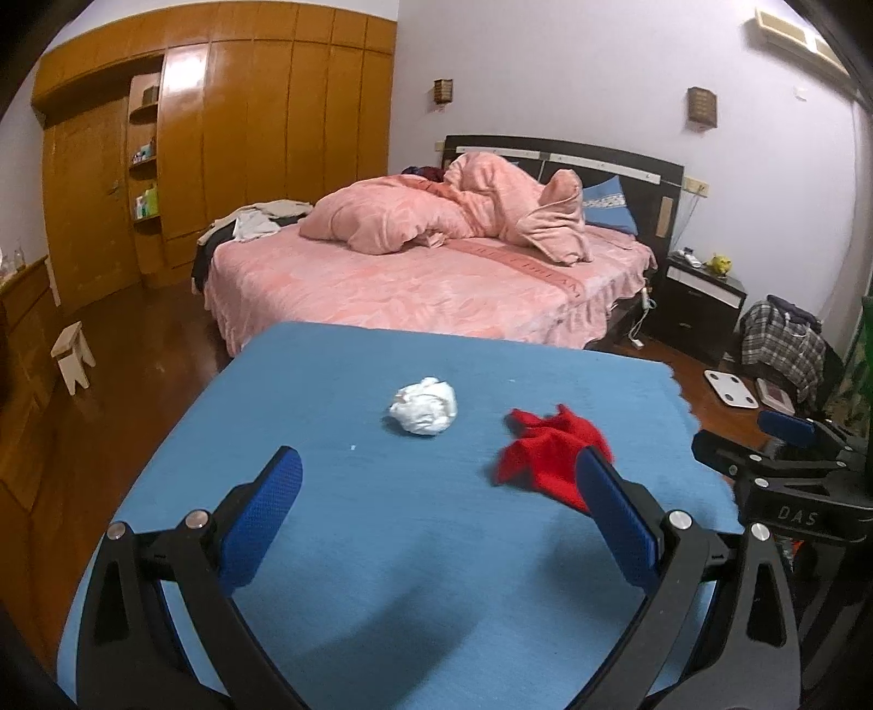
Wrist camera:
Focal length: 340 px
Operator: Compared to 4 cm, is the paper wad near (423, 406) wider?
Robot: yep
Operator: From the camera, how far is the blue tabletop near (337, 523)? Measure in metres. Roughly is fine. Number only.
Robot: 0.21
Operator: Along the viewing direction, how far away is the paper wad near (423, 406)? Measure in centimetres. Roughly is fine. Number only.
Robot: 27
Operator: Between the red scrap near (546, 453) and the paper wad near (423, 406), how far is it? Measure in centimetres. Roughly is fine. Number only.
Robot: 10
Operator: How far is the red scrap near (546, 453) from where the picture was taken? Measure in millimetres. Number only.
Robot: 235
